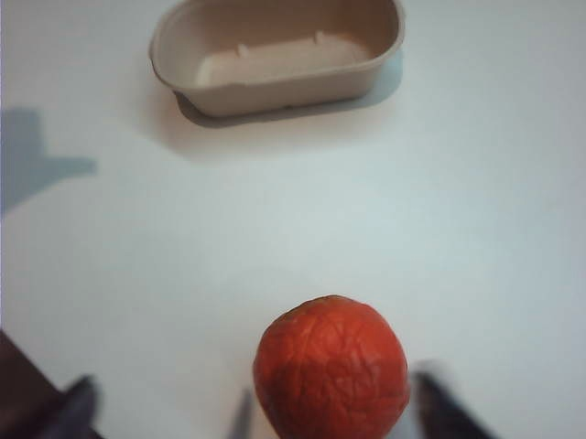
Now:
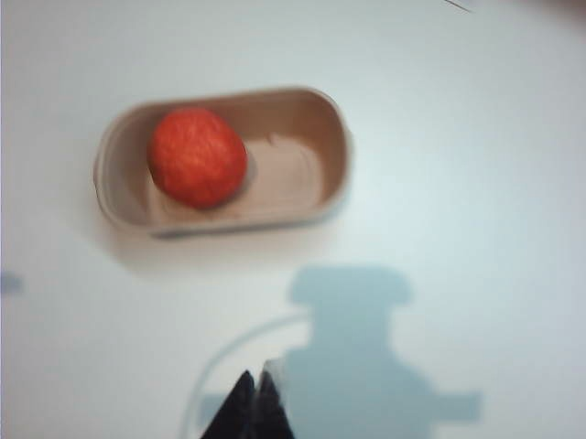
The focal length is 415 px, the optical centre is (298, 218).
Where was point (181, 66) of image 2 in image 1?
out of view
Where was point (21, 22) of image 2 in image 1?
out of view
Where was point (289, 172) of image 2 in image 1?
[335, 63]
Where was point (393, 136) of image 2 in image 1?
[436, 32]
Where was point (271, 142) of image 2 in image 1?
[316, 40]
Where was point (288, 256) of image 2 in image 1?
[338, 132]
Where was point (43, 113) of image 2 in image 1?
[98, 32]
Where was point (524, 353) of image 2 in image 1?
out of view
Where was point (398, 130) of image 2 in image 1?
[441, 27]
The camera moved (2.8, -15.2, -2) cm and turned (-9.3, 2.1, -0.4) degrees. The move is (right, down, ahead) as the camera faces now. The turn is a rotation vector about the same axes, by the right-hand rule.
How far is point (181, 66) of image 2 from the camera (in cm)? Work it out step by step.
Same point in image 1: out of view, so can't triangulate
Depth by eye ≈ 40.3 cm
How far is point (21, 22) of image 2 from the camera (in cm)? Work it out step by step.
Same point in image 1: out of view, so can't triangulate
Depth by eye ≈ 43.2 cm
